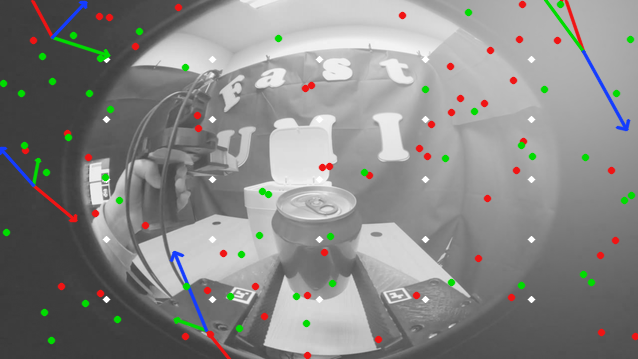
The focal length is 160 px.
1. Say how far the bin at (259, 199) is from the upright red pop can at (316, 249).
Roughly 0.270 metres in a straight line.
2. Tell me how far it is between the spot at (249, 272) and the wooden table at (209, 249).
Close to 0.600 metres.
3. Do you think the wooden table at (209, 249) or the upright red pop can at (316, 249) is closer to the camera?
The upright red pop can is nearer.
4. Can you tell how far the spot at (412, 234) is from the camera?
It's 0.756 metres away.
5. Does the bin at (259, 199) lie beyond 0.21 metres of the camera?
Yes
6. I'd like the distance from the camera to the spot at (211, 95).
The spot at (211, 95) sits about 0.906 metres away.
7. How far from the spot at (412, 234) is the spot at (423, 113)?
Somewhere around 0.776 metres.
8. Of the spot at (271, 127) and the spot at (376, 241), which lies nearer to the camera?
That's the spot at (376, 241).
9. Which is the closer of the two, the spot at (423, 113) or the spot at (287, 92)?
That's the spot at (423, 113).
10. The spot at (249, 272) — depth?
Looks like 0.093 metres.
